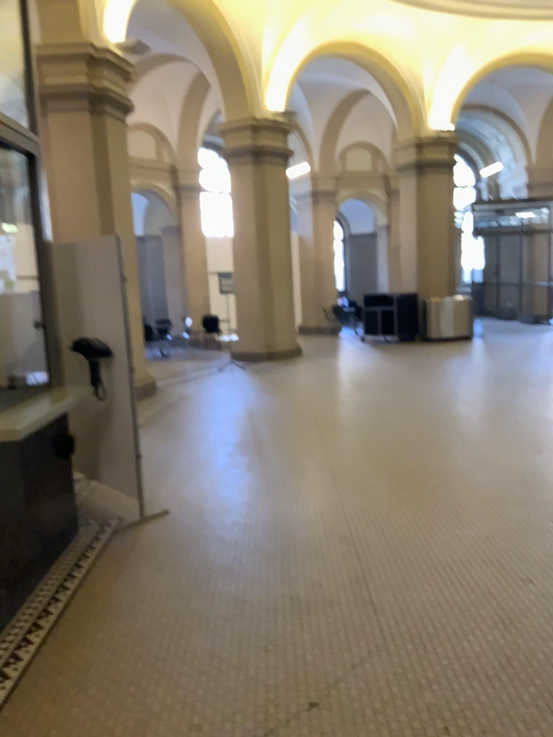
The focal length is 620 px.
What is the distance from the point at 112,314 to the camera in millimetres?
4121

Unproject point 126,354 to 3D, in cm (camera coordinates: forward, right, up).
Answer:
(426, -102, 4)

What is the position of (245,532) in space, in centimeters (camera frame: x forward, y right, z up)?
(383, -19, -107)

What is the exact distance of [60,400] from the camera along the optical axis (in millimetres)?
3758

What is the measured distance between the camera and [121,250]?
4.12m

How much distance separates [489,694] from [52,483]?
259 centimetres

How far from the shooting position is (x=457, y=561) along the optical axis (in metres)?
3.32

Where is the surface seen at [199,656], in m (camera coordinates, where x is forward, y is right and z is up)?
(2.60, -0.32, -1.24)

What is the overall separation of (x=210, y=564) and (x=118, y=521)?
97cm

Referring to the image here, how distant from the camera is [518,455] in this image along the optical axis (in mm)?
4992

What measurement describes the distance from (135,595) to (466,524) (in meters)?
1.99

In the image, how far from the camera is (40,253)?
14.4 feet

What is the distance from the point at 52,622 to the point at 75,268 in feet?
8.31

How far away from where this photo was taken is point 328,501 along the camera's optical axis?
168 inches

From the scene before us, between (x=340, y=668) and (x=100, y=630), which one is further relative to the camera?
(x=100, y=630)

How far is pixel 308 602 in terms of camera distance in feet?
9.77

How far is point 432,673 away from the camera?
2418mm

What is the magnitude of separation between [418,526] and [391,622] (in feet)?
3.49

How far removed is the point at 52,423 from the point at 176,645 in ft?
5.33
